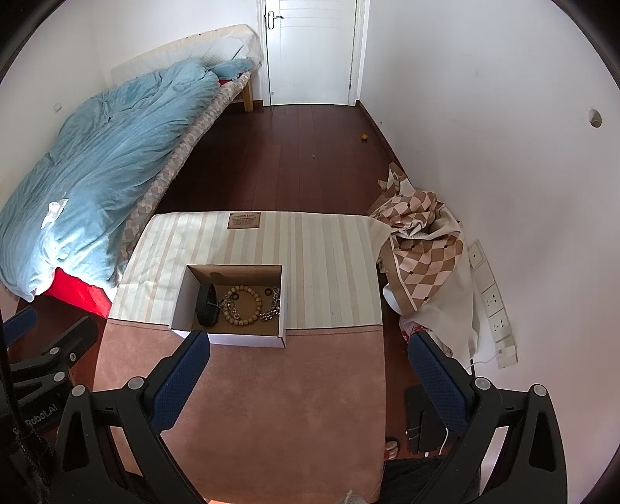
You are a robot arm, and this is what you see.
further back: the point at (x=238, y=150) or the point at (x=363, y=114) - The point at (x=363, y=114).
the point at (x=205, y=135) z distance from camera - 1.7 m.
depth to the point at (x=431, y=319) - 0.7 m.
point-to-point distance the point at (x=205, y=135)–the point at (x=363, y=114) - 1.5 m.
the point at (x=467, y=103)–the point at (x=431, y=319) distance - 0.8 m.
camera proximity the point at (x=384, y=145) vs the point at (x=277, y=312) - The point at (x=277, y=312).
line length the point at (x=384, y=145) to the point at (x=277, y=312) - 1.5 m.
the point at (x=467, y=103) camera distance - 0.6 m.
